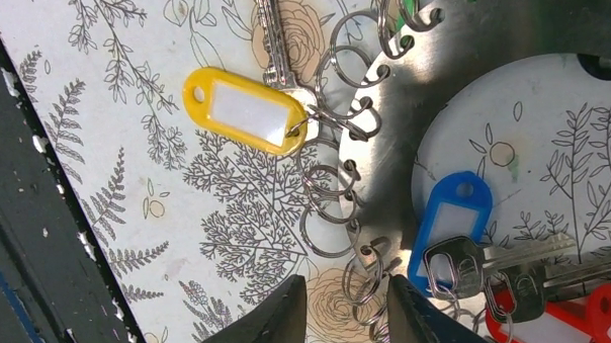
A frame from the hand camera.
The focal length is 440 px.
(1) If you tore the picture into two strips with a vertical tear separating the yellow tag at (x=235, y=107) from the blue-tagged key at (x=458, y=209), which strip would the yellow tag at (x=235, y=107) be on, the left or right strip?
[A] left
[B] right
Solution: [A]
(2) Suppose the yellow tag at (x=235, y=107) leans over sideways onto the blue-tagged key at (x=458, y=209). Which side of the yellow tag at (x=235, y=107) should be propped, left or right, camera's view?
[A] left
[B] right
Solution: [B]
